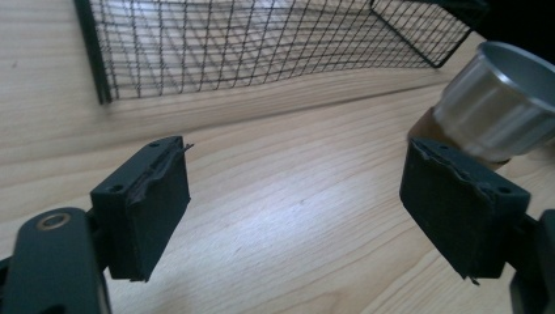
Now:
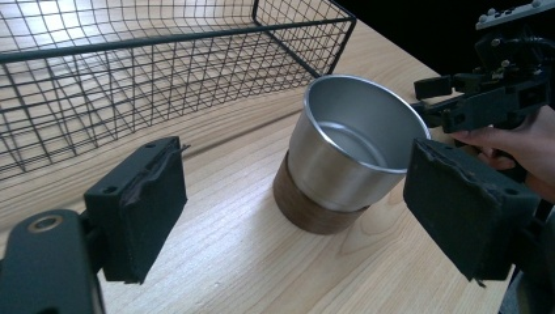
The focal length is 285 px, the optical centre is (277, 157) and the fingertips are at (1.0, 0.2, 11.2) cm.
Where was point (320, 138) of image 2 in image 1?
[497, 82]
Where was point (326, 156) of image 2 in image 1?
[495, 98]
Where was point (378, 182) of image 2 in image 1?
[535, 128]
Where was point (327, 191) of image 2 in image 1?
[481, 133]
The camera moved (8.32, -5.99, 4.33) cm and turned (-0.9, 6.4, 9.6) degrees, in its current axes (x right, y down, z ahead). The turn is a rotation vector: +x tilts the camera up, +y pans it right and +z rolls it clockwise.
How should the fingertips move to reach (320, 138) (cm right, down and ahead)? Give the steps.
In image 1: (497, 82)
Lens distortion: small
Corrected for the turn = (497, 82) rotated by (0.9, -6.4, -9.6) degrees = (437, 52)
Shift in x = 437 − 320 = 117 px
Pixels from centre = 437 − 277 = 160 px
Depth = (focal length × move right − pixels from centre × move ahead) ÷ shift = (285 × 8.32 − 160 × 4.33) ÷ 117 = (2371.2 − 692.8) ÷ 117 = 1678.4 ÷ 117 = 14.3 cm
Right of the camera = (x − centre x) × depth ÷ focal length = (320 − 277) × 14.3 ÷ 285 = 2.2 cm
Down from the camera = (y − centre y) × depth ÷ focal length = (138 − 157) × 14.3 ÷ 285 = -1.0 cm
Offset = (right, down, depth) − fingertips = (2.2, -1.0, 14.3) − (1.0, 0.2, 11.2) = (1.2, -1.2, 3.1) cm
Would the fingertips close on that exact spot? no
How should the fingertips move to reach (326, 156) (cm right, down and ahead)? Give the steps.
In image 1: (495, 98)
Lens distortion: small
Corrected for the turn = (495, 98) rotated by (0.9, -6.4, -9.6) degrees = (437, 67)
Shift in x = 437 − 326 = 111 px
Pixels from centre = 437 − 277 = 160 px
Depth = (focal length × move right − pixels from centre × move ahead) ÷ shift = (285 × 8.32 − 160 × 4.33) ÷ 111 = (2371.2 − 692.8) ÷ 111 = 1678.4 ÷ 111 = 15.1 cm
Right of the camera = (x − centre x) × depth ÷ focal length = (326 − 277) × 15.1 ÷ 285 = 2.6 cm
Down from the camera = (y − centre y) × depth ÷ focal length = (156 − 157) × 15.1 ÷ 285 = -0.1 cm
Offset = (right, down, depth) − fingertips = (2.6, -0.1, 15.1) − (1.0, 0.2, 11.2) = (1.6, -0.3, 3.9) cm
Would the fingertips close on that exact spot? no
